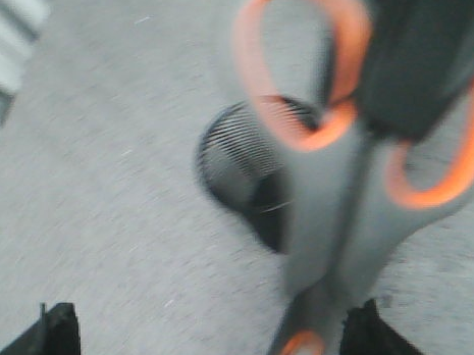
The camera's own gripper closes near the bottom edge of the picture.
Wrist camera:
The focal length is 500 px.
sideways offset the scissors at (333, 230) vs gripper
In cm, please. right by 3.6 centimeters
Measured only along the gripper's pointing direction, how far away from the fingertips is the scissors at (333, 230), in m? about 0.036 meters
